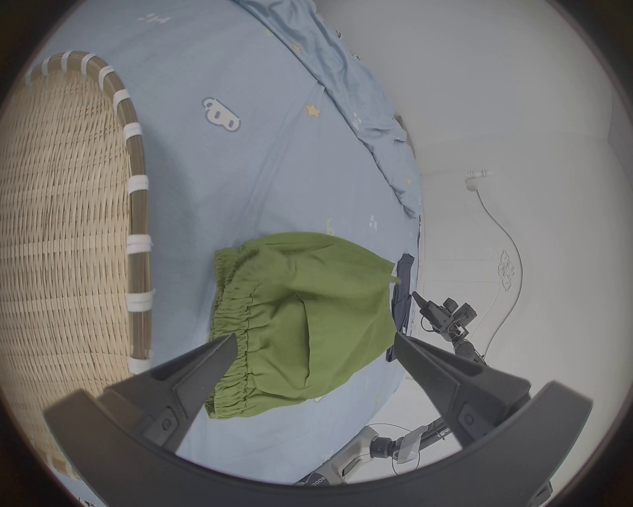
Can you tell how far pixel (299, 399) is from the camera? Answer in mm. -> 175 mm
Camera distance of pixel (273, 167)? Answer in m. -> 0.20 m
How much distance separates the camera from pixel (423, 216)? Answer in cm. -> 108 cm
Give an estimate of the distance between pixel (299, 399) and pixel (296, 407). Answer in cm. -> 8 cm
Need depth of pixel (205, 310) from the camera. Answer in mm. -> 139 mm
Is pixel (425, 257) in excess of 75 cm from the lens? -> Yep
